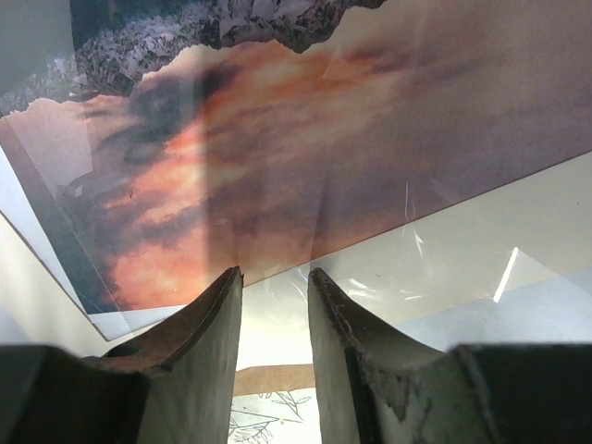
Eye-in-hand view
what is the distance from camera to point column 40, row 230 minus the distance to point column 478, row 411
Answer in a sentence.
The distance from the camera to point column 40, row 230 exceeds that to point column 478, row 411 by 13.2 cm.

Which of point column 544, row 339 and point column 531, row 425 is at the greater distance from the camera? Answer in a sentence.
Comparing point column 531, row 425 and point column 544, row 339, the more distant object is point column 544, row 339.

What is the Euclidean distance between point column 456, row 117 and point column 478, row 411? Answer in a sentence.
Taking depth into account, point column 456, row 117 and point column 478, row 411 are 10.7 cm apart.

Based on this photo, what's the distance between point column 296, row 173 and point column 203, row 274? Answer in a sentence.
Point column 296, row 173 and point column 203, row 274 are 5.8 cm apart.

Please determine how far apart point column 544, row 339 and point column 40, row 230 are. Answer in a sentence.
The distance from point column 544, row 339 to point column 40, row 230 is 20.4 cm.

